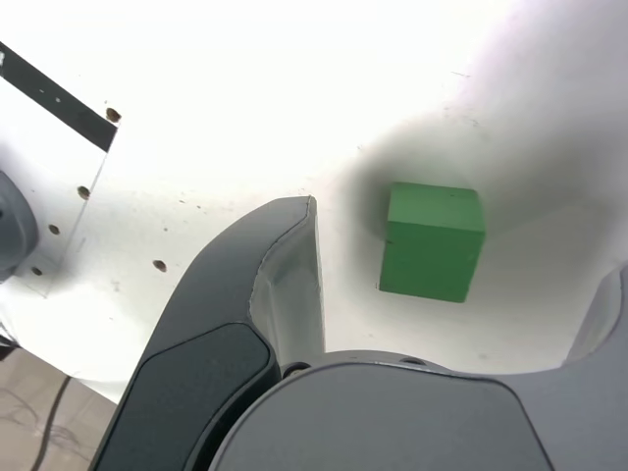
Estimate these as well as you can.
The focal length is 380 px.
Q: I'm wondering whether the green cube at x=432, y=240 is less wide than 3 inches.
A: yes
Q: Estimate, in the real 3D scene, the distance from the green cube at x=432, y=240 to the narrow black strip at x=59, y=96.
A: 8.3 inches
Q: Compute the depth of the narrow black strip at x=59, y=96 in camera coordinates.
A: 8.3 inches
